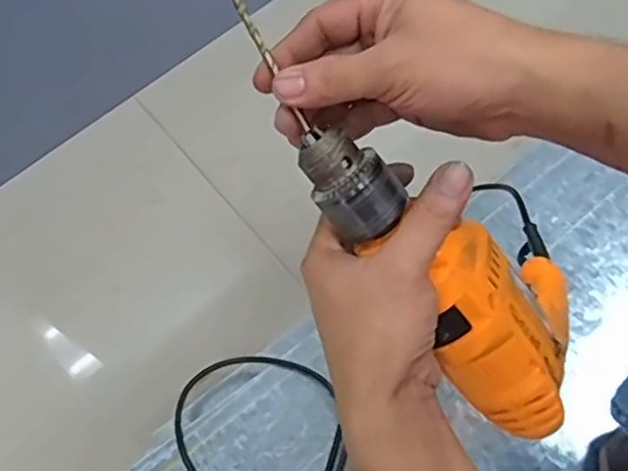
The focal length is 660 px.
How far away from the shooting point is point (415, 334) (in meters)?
0.316

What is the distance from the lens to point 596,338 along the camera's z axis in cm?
70.1

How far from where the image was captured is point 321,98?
1.047ft

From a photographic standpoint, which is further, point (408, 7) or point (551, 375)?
point (551, 375)

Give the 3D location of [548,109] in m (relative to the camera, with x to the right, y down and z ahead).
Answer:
(0.105, -0.057, 0.293)

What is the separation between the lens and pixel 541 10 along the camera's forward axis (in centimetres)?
159.7

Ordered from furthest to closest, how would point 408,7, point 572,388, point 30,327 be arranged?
point 30,327 > point 572,388 > point 408,7

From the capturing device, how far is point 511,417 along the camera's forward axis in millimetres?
393

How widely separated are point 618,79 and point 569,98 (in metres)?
0.021

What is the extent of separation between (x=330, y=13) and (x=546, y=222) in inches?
20.29

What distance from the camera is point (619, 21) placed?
170.8cm

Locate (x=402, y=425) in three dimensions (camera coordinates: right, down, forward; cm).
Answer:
(4.2, 9.0, 31.8)

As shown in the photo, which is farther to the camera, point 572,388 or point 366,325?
point 572,388

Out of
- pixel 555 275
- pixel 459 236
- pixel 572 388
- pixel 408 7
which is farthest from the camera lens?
pixel 572 388

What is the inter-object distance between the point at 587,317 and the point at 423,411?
452 millimetres

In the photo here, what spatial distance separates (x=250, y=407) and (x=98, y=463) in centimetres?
29.9

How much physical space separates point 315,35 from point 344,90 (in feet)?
0.124

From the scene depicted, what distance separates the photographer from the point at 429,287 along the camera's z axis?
324 millimetres

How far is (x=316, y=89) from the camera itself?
31.8 centimetres

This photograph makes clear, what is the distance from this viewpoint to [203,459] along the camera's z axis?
680 mm

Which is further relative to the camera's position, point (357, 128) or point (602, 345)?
point (602, 345)

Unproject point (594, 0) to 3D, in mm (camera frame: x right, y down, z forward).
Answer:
(740, -620, 1710)

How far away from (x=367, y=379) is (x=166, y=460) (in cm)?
43.5
